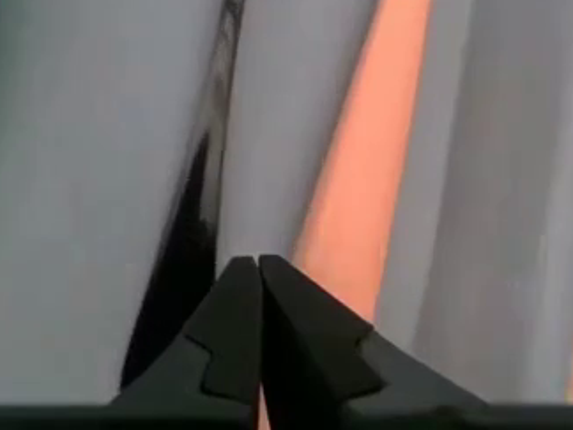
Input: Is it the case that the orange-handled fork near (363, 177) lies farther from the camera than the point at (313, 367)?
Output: Yes.
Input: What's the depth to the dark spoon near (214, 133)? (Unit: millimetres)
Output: Approx. 118 mm.
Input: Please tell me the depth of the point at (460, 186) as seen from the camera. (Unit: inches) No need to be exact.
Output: Approx. 5 in.
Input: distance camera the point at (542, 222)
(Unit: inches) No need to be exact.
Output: Approx. 5 in.
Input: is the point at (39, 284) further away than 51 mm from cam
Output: Yes.
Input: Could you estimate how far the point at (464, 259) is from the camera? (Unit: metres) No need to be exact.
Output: Approx. 0.12 m.
